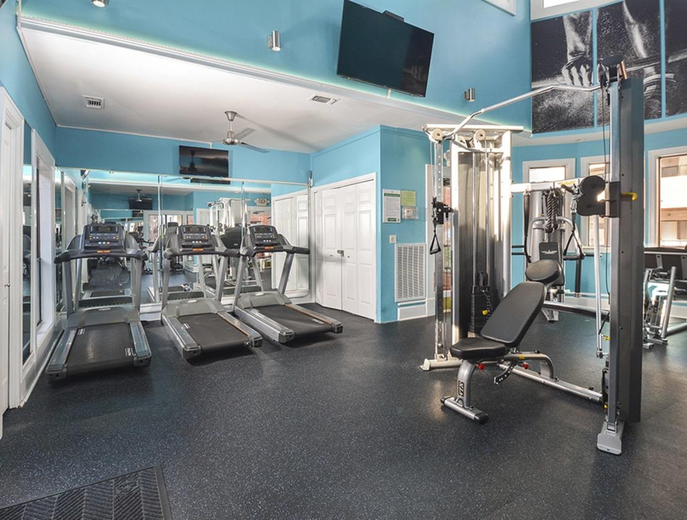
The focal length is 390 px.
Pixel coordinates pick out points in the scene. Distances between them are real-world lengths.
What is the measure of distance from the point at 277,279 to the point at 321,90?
4.05m

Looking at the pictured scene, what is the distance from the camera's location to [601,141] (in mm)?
6621

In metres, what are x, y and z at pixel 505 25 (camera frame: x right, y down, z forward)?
(2.59, -3.76, 6.21)

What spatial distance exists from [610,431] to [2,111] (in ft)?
14.4

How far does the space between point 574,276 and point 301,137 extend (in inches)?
211

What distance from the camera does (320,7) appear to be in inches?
169

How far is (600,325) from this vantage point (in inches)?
99.1

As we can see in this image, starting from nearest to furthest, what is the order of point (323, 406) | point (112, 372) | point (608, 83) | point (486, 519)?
1. point (486, 519)
2. point (608, 83)
3. point (323, 406)
4. point (112, 372)

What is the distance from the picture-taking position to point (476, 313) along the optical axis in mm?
3803

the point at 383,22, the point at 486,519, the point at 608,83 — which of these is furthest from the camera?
the point at 383,22

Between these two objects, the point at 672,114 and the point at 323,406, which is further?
the point at 672,114

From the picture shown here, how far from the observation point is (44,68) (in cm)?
357

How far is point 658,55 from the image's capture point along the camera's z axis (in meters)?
5.65

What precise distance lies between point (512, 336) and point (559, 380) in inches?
36.9

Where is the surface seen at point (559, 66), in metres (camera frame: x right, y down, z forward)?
(3.56, -3.19, 6.41)

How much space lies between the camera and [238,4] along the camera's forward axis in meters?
3.83

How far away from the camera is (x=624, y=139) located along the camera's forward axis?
2391 mm

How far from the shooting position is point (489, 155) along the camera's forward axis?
387 centimetres

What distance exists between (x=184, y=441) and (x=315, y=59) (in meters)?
3.87

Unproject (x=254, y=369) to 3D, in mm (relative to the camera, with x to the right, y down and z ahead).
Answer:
(-887, 1081, 3850)

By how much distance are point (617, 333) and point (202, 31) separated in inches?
166

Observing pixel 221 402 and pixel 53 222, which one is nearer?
pixel 221 402
